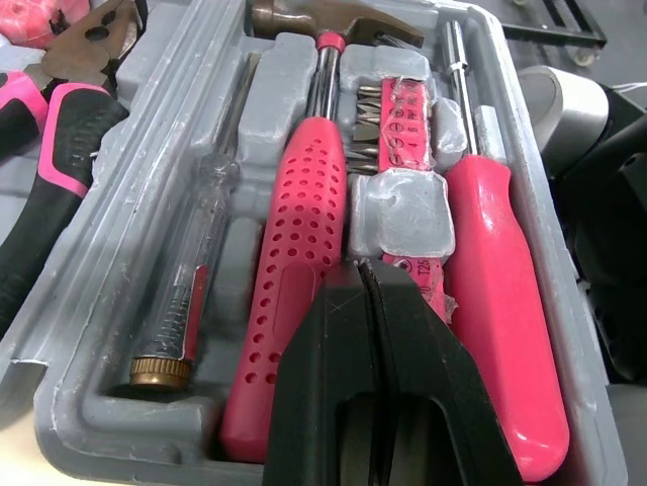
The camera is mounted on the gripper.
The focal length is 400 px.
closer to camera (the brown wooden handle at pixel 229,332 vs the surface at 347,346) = Brown wooden handle not visible.
depth reading for the surface at 514,272 = 4.0 inches.
pixel of the hammer handle = 304,233
the surface at 602,109–the surface at 169,111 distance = 10.9 inches.
